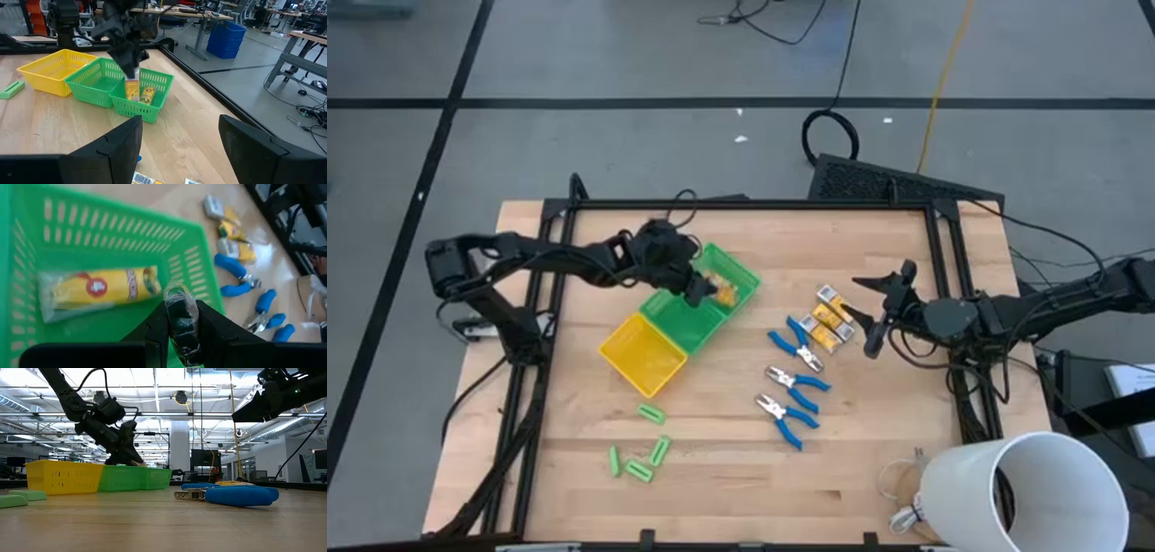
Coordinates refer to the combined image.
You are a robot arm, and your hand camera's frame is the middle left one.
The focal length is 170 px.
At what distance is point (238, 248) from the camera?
0.943 ft

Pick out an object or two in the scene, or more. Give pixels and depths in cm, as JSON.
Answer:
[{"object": "yellow pack", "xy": [102, 289], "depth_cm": 12.5}]

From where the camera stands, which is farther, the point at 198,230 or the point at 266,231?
the point at 266,231

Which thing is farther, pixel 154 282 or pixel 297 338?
pixel 297 338

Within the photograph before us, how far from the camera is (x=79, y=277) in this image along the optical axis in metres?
0.12

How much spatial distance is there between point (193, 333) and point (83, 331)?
0.10m

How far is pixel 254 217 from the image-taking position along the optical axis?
437mm

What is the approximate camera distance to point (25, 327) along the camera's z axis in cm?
9.2

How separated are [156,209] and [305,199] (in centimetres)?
44.8

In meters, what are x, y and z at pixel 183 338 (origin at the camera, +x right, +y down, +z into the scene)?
(0.009, 0.030, 0.080)

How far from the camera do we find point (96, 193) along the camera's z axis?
17.7 cm

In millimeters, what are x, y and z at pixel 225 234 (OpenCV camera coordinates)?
(104, -73, 282)

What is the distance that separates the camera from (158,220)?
0.14 m

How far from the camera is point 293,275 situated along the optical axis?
0.49 metres

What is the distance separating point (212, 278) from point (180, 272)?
37mm

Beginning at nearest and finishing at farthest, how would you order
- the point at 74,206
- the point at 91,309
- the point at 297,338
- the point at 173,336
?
the point at 173,336 → the point at 74,206 → the point at 91,309 → the point at 297,338

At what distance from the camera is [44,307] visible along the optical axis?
11.1 centimetres
